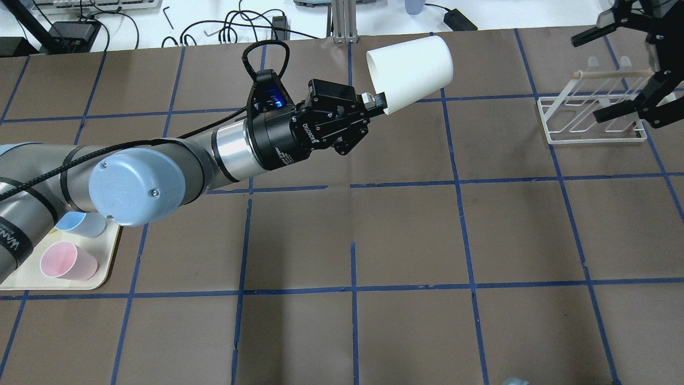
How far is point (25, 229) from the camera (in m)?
0.360
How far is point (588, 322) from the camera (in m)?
0.735
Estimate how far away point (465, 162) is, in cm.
89.7
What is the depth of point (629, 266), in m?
0.775
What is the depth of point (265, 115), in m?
0.466
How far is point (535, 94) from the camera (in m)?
0.958
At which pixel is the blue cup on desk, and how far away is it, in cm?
(413, 7), 118.0 cm
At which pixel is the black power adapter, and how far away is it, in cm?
(457, 21), 115.2 cm
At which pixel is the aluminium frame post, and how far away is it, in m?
(344, 12), 0.971 m
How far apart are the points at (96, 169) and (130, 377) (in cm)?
57.2
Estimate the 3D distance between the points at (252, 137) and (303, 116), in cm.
7.1
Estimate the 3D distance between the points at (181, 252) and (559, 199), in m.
0.858
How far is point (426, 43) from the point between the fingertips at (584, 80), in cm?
18.1
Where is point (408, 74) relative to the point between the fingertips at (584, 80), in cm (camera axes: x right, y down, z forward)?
-19.7, -0.4, -0.9
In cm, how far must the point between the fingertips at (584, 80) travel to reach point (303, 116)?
31.9
